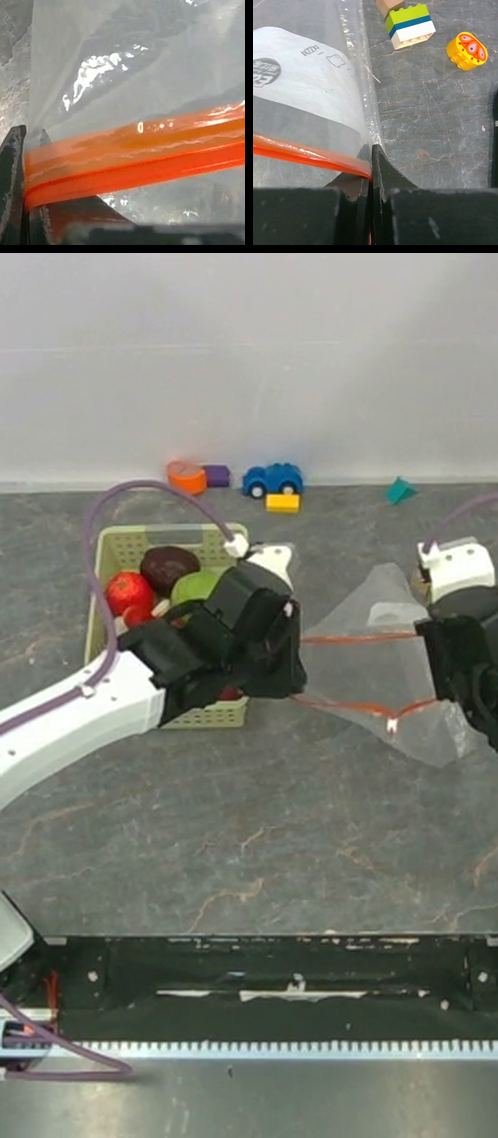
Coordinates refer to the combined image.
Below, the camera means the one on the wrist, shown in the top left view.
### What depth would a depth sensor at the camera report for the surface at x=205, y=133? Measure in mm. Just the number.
103

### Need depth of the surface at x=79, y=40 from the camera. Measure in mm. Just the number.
310

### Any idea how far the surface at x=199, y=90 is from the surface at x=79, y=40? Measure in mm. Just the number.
101

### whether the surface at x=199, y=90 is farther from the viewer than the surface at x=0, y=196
yes

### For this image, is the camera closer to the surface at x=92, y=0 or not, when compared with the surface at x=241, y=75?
yes

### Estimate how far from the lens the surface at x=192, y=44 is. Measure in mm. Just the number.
346

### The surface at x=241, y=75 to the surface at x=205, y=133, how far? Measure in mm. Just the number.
274

